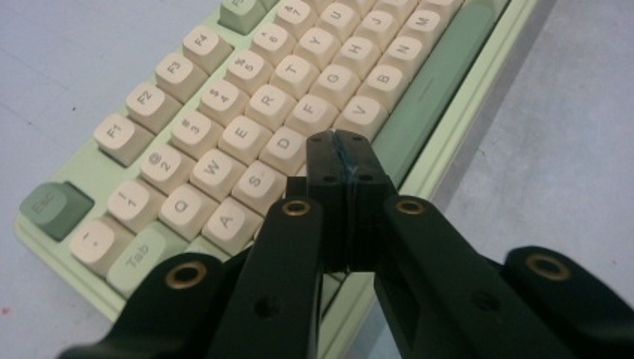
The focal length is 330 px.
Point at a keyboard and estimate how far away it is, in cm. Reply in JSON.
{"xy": [225, 135], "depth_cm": 13.5}
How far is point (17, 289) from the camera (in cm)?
15.3
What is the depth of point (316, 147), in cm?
10.1
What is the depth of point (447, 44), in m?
0.14
